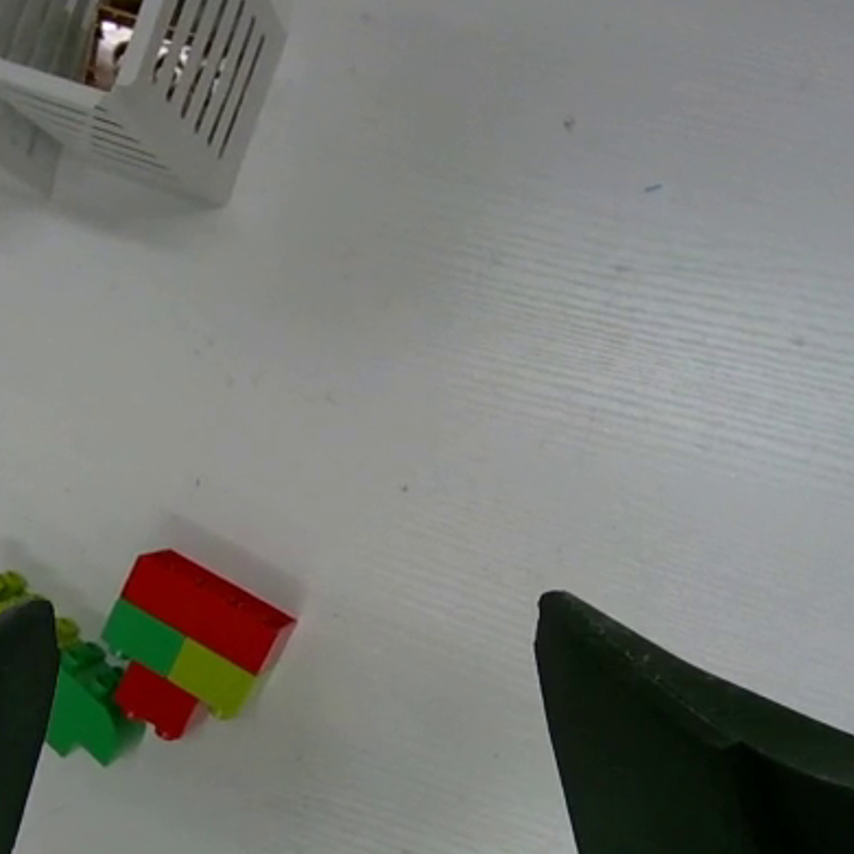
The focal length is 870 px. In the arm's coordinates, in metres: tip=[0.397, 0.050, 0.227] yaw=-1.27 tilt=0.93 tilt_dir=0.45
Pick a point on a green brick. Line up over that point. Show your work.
Green brick: at (138, 636)
Where the gripper would land: (418, 566)
Error right in the image ≈ -0.106 m
Error up in the image ≈ -0.026 m
Image right, in the arm's axes = (cos(yaw), sin(yaw)) = (cos(-1.27), sin(-1.27)) = (0.296, -0.955)
Image up, in the arm's axes = (-sin(yaw), cos(yaw)) = (0.955, 0.296)
Move = error right * image right + error up * image up = -0.106 * (0.296, -0.955) + (-0.026) * (0.955, 0.296) = (-0.056, 0.094) m
Target = tip + move = (0.397, 0.050) + (-0.056, 0.094) = (0.341, 0.144) m
Length of the move = sqrt((-0.056)^2 + 0.094^2) = 0.109 m
Already lined up (within 0.02 m)? 0.109 >= 0.02, so no
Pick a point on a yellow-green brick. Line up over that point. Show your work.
Yellow-green brick: at (206, 675)
Where the gripper would land: (418, 566)
Error right in the image ≈ -0.079 m
Error up in the image ≈ -0.040 m
Image right, in the arm's axes = (cos(yaw), sin(yaw)) = (cos(-1.27), sin(-1.27)) = (0.296, -0.955)
Image up, in the arm's axes = (-sin(yaw), cos(yaw)) = (0.955, 0.296)
Move = error right * image right + error up * image up = -0.079 * (0.296, -0.955) + (-0.040) * (0.955, 0.296) = (-0.062, 0.064) m
Target = tip + move = (0.397, 0.050) + (-0.062, 0.064) = (0.335, 0.114) m
Length of the move = sqrt((-0.062)^2 + 0.064^2) = 0.089 m
Already lined up (within 0.02 m)? 0.089 >= 0.02, so no
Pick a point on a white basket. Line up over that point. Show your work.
White basket: at (173, 123)
Where the gripper would land: (418, 566)
Error right in the image ≈ -0.073 m
Error up in the image ≈ 0.154 m
Image right, in the arm's axes = (cos(yaw), sin(yaw)) = (cos(-1.27), sin(-1.27)) = (0.296, -0.955)
Image up, in the arm's axes = (-sin(yaw), cos(yaw)) = (0.955, 0.296)
Move = error right * image right + error up * image up = -0.073 * (0.296, -0.955) + 0.154 * (0.955, 0.296) = (0.125, 0.115) m
Target = tip + move = (0.397, 0.050) + (0.125, 0.115) = (0.522, 0.165) m
Length of the move = sqrt(0.125^2 + 0.115^2) = 0.170 m
Already lined up (within 0.02 m)? 0.170 >= 0.02, so no
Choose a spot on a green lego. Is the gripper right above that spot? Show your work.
Green lego: at (86, 719)
Where the gripper would land: (418, 566)
Error right in the image ≈ -0.130 m
Error up in the image ≈ -0.059 m
Image right, in the arm's axes = (cos(yaw), sin(yaw)) = (cos(-1.27), sin(-1.27)) = (0.296, -0.955)
Image up, in the arm's axes = (-sin(yaw), cos(yaw)) = (0.955, 0.296)
Move = error right * image right + error up * image up = -0.130 * (0.296, -0.955) + (-0.059) * (0.955, 0.296) = (-0.095, 0.107) m
Target = tip + move = (0.397, 0.050) + (-0.095, 0.107) = (0.302, 0.157) m
Length of the move = sqrt((-0.095)^2 + 0.107^2) = 0.143 m
Lined up (within 0.02 m)? 0.143 >= 0.02, so no
